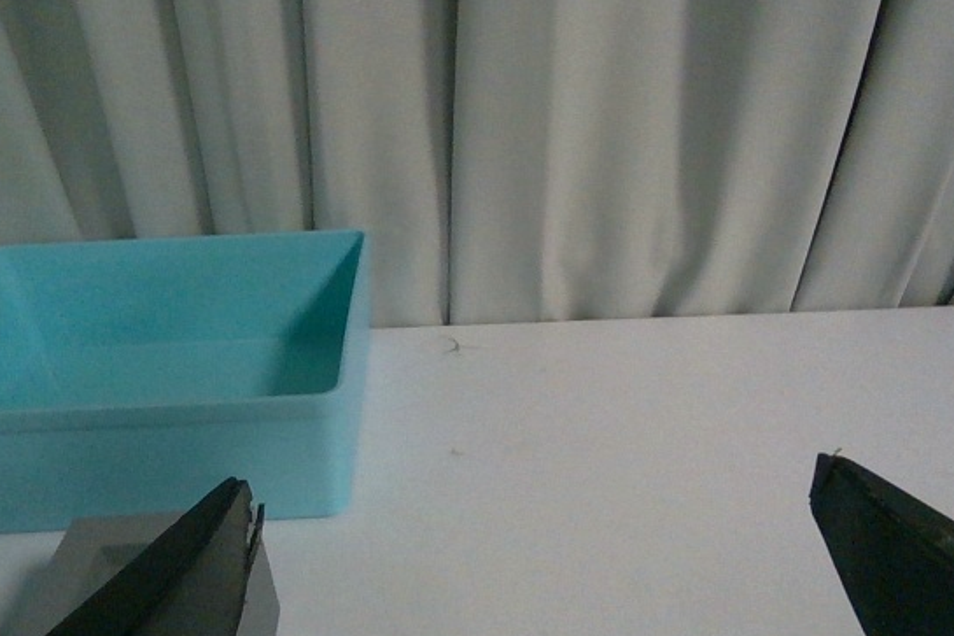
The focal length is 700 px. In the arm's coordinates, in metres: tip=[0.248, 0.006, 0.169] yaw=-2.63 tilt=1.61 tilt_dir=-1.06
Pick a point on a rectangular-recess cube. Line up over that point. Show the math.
Rectangular-recess cube: at (90, 563)
Where the gripper would land: below the image
Offset right in the image ≈ -0.177 m
Offset up in the image ≈ 0.151 m
Image right, in the arm's axes = (cos(yaw), sin(yaw)) = (cos(-2.63), sin(-2.63)) = (-0.872, -0.490)
Image up, in the arm's axes = (-sin(yaw), cos(yaw)) = (0.490, -0.872)
Move = offset right · image right + offset up · image up = -0.177 · (-0.872, -0.490) + 0.151 · (0.490, -0.872) = (0.228, -0.045) m
Target = tip + move = (0.248, 0.006) + (0.228, -0.045) = (0.476, -0.039) m
Length of the move = √(0.228² + (-0.045)²) = 0.232 m
Lined up before the move (within 0.02 m)? 0.232 ≥ 0.02, so no
